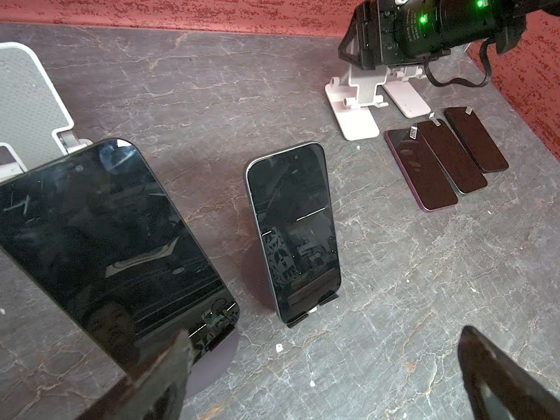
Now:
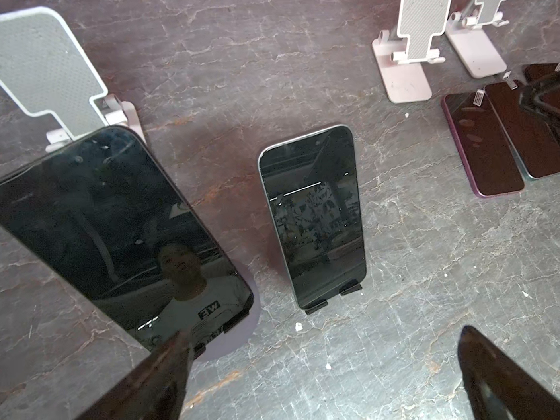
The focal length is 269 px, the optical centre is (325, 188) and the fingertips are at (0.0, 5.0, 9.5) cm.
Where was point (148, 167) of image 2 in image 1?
[145, 177]
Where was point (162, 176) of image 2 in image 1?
[158, 188]
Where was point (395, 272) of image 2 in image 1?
[364, 283]
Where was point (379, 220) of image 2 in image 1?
[345, 237]
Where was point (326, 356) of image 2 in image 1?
[309, 373]
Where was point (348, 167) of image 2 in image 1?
[322, 179]
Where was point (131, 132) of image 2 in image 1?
[131, 144]
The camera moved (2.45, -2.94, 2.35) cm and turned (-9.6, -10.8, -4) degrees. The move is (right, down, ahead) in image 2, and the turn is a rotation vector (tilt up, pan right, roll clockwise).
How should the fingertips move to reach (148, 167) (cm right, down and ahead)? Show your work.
In image 1: (145, 177)
Lens distortion: small
With the camera's turn undone = (145, 177) rotated by (9.6, 10.8, 4) degrees = (210, 124)
Parallax in x = 210 − 148 = 62 px
Pixels from centre = 210 − 325 = -115 px
Depth = (focal length × move right − pixels from centre × move ahead) ÷ parallax = (269 × 2.45 − (-115) × 2.35) ÷ 62 = (659.05 − (-270.25)) ÷ 62 = 929.3 ÷ 62 = 15.0 cm
Right of the camera = (x − centre x) × depth ÷ focal length = (148 − 325) × 15.0 ÷ 269 = -9.9 cm
Down from the camera = (y − centre y) × depth ÷ focal length = (167 − 188) × 15.0 ÷ 269 = -1.2 cm
Offset = (right, down, depth) − fingertips = (-9.9, -1.2, 15.0) − (0.0, 5.0, 9.5) = (-9.9, -6.2, 5.5) cm
Would closing now pinch that exact spot? no
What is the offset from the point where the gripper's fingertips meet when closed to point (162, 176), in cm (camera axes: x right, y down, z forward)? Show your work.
In image 1: (158, 188)
Lens distortion: small
With the camera's turn undone = (158, 188) rotated by (9.6, 10.8, 4) degrees = (221, 135)
Parallax in x = 221 − 162 = 59 px
Pixels from centre = 221 − 325 = -104 px
Depth = (focal length × move right − pixels from centre × move ahead) ÷ parallax = (269 × 2.45 − (-104) × 2.35) ÷ 59 = (659.05 − (-244.4)) ÷ 59 = 903.45 ÷ 59 = 15.3 cm
Right of the camera = (x − centre x) × depth ÷ focal length = (162 − 325) × 15.3 ÷ 269 = -9.3 cm
Down from the camera = (y − centre y) × depth ÷ focal length = (176 − 188) × 15.3 ÷ 269 = -0.7 cm
Offset = (right, down, depth) − fingertips = (-9.3, -0.7, 15.3) − (0.0, 5.0, 9.5) = (-9.3, -5.7, 5.8) cm
Would closing now pinch that exact spot? no
